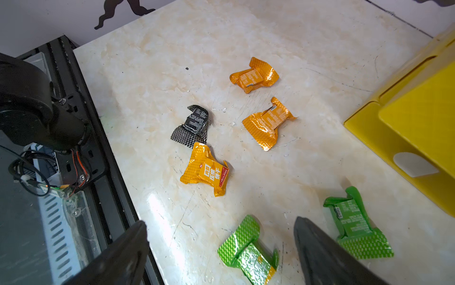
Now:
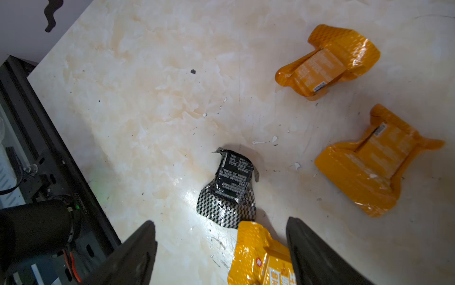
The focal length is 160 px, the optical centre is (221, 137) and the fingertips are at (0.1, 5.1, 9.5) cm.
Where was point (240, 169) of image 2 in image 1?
[201, 116]
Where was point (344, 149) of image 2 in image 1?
[257, 115]
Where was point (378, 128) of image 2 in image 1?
[272, 107]
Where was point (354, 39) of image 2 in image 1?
[268, 68]
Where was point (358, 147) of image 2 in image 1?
[262, 114]
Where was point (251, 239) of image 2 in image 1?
[199, 152]
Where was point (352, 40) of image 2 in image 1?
[267, 68]
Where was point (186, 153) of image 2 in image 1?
[172, 109]
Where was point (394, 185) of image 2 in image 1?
[276, 134]
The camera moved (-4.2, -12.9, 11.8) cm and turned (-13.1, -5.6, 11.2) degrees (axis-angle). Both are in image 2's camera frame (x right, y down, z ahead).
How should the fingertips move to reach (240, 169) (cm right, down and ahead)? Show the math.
Match in image 1: (201, 116)
Lens distortion: small
Without the rotation = (201, 116) rotated by (13.1, 5.6, -11.2) degrees = (208, 81)
Shift in y = 81 - 169 = -88 px
Pixels from centre = 81 - 137 = -56 px
Depth = (focal length * move down - pixels from centre * move ahead) / shift = (160 * (-12.9) - (-56) * 11.8) / (-88) = (-2064 - (-660.8)) / (-88) = -1403.2 / (-88) = 15.9 cm
Right of the camera ≈ 1.8 cm
Down from the camera ≈ 3.0 cm
Offset = (right, down, depth) - fingertips = (1.8, 3.0, 15.9) - (0.1, 5.1, 9.5) = (1.7, -2.1, 6.4) cm
Between the fingers? no
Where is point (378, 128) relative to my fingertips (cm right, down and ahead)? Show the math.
Match in image 1: (272, 107)
Lens distortion: small
Without the rotation = (272, 107) rotated by (13.1, 5.6, -11.2) degrees = (283, 52)
Shift in x = 283 - 378 = -95 px
Pixels from centre = 283 - 221 = 62 px
Depth = (focal length * move right - pixels from centre * move ahead) / shift = (160 * (-4.2) - 62 * 11.8) / (-95) = (-672 - 731.6) / (-95) = -1403.6 / (-95) = 14.8 cm
Right of the camera = (x - centre x) * depth / focal length = (378 - 221) * 14.8 / 160 = 14.5 cm
Down from the camera = (y - centre y) * depth / focal length = (128 - 137) * 14.8 / 160 = -0.8 cm
Offset = (right, down, depth) - fingertips = (14.5, -0.8, 14.8) - (0.1, 5.1, 9.5) = (14.4, -5.9, 5.3) cm
Between the fingers? no
